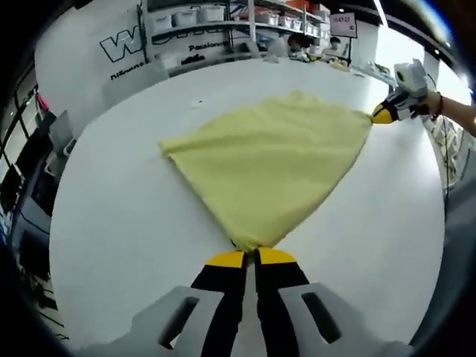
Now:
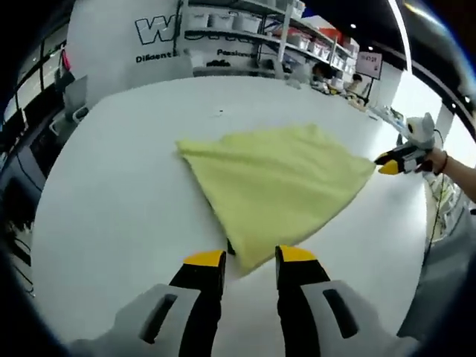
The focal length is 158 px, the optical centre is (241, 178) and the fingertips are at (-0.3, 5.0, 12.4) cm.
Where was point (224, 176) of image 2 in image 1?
[210, 164]
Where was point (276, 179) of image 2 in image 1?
[266, 153]
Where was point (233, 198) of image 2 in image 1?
[223, 185]
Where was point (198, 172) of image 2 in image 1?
[184, 168]
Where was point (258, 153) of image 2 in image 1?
[242, 131]
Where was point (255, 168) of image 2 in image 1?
[242, 147]
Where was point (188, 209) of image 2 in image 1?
[180, 208]
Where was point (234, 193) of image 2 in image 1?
[224, 179]
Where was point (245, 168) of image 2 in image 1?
[232, 150]
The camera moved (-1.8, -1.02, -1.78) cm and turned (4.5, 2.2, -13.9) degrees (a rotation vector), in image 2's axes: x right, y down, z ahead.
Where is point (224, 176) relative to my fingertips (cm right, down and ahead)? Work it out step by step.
In image 1: (210, 164)
Lens distortion: small
Corrected for the turn = (210, 164) rotated by (-4.5, -2.2, 13.9) degrees = (207, 168)
Parallax in x = 207 - 224 = -17 px
Pixels from centre = 207 - 241 = -34 px
Depth = (focal length * move right - pixels from centre * move ahead) / parallax = (158 * (-1.8) - (-34) * (-1.78)) / (-17) = (-284.4 - 60.52) / (-17) = -344.92 / (-17) = 20.3 cm
Right of the camera = (x - centre x) * depth / focal length = (224 - 241) * 20.3 / 158 = -2.2 cm
Down from the camera = (y - centre y) * depth / focal length = (176 - 178) * 20.3 / 158 = -0.3 cm
Offset = (right, down, depth) - fingertips = (-2.2, -0.3, 20.3) - (-0.3, 5.0, 12.4) = (-1.9, -5.3, 7.9) cm
Would closing now pinch that exact spot? no
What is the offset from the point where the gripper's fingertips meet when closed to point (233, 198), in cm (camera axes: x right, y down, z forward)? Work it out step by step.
In image 1: (223, 185)
Lens distortion: small
Corrected for the turn = (223, 185) rotated by (-4.5, -2.2, 13.9) degrees = (214, 192)
Parallax in x = 214 - 233 = -19 px
Pixels from centre = 214 - 241 = -27 px
Depth = (focal length * move right - pixels from centre * move ahead) / parallax = (158 * (-1.8) - (-27) * (-1.78)) / (-19) = (-284.4 - 48.06) / (-19) = -332.46 / (-19) = 17.5 cm
Right of the camera = (x - centre x) * depth / focal length = (233 - 241) * 17.5 / 158 = -0.9 cm
Down from the camera = (y - centre y) * depth / focal length = (198 - 178) * 17.5 / 158 = 2.2 cm
Offset = (right, down, depth) - fingertips = (-0.9, 2.2, 17.5) - (-0.3, 5.0, 12.4) = (-0.6, -2.8, 5.1) cm
Would closing now pinch that exact spot? no
